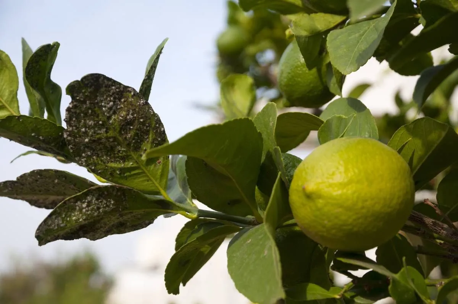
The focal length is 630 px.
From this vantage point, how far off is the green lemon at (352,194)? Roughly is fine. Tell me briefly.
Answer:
Seen from the camera, the green lemon at (352,194) lies at a depth of 319 mm.
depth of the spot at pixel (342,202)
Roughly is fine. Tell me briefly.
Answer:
Measured from the camera, the spot at pixel (342,202) is 320 mm away.
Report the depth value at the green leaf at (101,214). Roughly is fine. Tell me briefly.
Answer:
The depth of the green leaf at (101,214) is 349 mm.
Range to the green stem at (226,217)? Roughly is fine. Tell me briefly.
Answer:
The green stem at (226,217) has a depth from the camera of 380 mm.
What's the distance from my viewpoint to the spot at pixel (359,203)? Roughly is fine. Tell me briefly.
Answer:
Relative to the camera, the spot at pixel (359,203) sits at a depth of 317 mm.
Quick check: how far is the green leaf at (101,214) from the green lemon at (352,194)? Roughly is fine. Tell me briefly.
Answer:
The distance from the green leaf at (101,214) to the green lemon at (352,194) is 137 mm.
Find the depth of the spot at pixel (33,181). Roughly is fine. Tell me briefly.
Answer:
From where the picture was taken, the spot at pixel (33,181) is about 368 mm away.
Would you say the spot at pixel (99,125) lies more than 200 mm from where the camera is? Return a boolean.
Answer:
true
